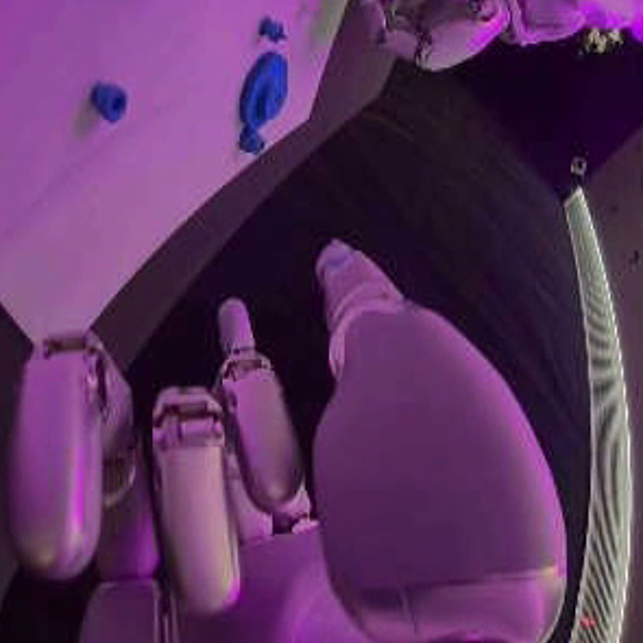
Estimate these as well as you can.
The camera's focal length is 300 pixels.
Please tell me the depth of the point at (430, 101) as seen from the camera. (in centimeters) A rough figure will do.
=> 178 centimeters
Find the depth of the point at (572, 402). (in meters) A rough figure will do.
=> 1.09 meters
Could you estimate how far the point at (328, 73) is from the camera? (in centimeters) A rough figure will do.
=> 37 centimeters
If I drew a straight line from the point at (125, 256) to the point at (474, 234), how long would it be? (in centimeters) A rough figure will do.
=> 143 centimeters
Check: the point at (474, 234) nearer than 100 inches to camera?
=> Yes
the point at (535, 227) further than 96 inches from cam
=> No
